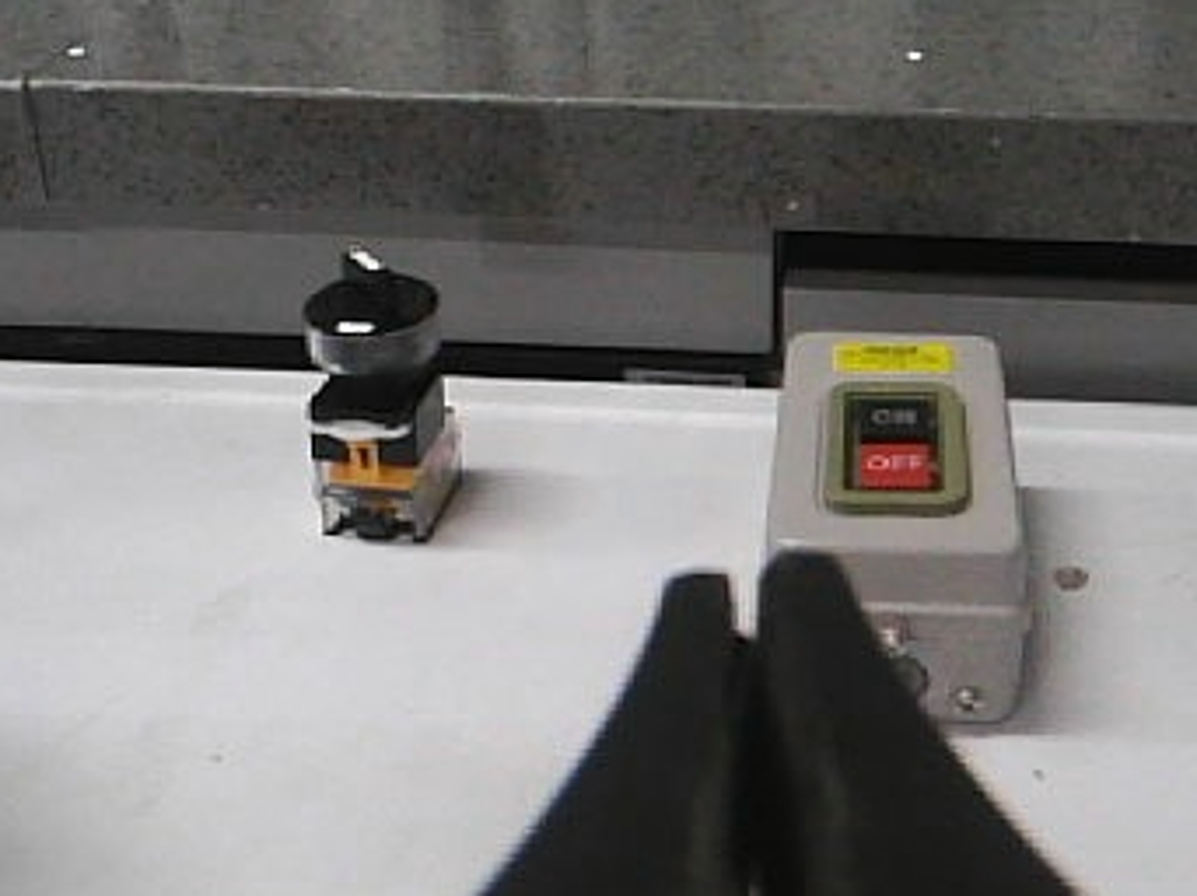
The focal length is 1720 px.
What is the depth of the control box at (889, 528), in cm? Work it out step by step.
Physical span ≈ 5.5 cm
Edges: (768, 528), (1020, 528)
Apparent span = 1020 - 768 = 252 px
Depth = focal length · physical span / apparent span = 1720 · 5.5 / 252 = 37.5 cm
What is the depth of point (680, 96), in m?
0.50
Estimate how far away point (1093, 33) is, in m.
0.56
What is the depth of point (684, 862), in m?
0.08
